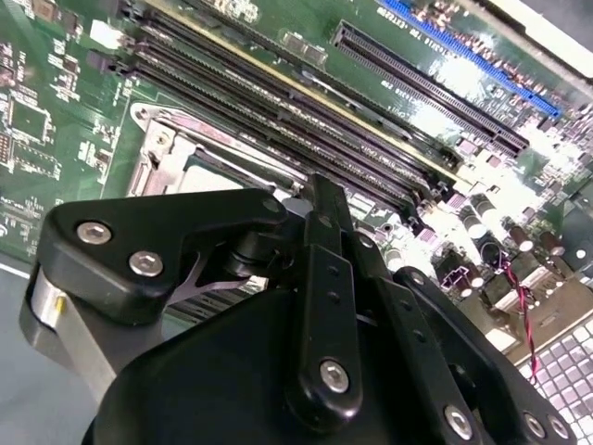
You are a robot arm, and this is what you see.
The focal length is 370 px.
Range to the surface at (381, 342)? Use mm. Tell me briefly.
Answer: The distance from the camera to the surface at (381, 342) is 88 millimeters.
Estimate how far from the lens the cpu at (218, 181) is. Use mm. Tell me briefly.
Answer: Looking through the camera, the cpu at (218, 181) is about 169 millimeters away.
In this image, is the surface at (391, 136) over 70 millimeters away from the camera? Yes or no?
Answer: Yes.
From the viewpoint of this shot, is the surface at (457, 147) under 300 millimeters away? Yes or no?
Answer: Yes.
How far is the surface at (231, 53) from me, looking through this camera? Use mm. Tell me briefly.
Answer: From the lens, the surface at (231, 53) is about 142 millimeters away.
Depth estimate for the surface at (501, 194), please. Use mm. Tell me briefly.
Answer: The distance between the lens and the surface at (501, 194) is 173 millimeters.
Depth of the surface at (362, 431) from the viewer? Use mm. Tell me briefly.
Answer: The camera sees the surface at (362, 431) at a depth of 65 millimeters.
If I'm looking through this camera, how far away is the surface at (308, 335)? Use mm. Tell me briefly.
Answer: The surface at (308, 335) has a depth from the camera of 70 millimeters.
